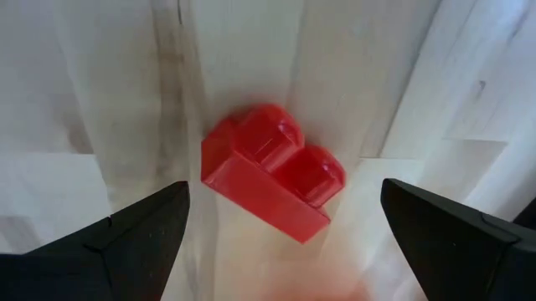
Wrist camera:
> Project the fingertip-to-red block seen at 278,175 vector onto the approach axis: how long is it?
0.6 centimetres forward.
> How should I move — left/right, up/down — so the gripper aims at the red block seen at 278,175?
About 0.6 centimetres to the left and 0.6 centimetres up.
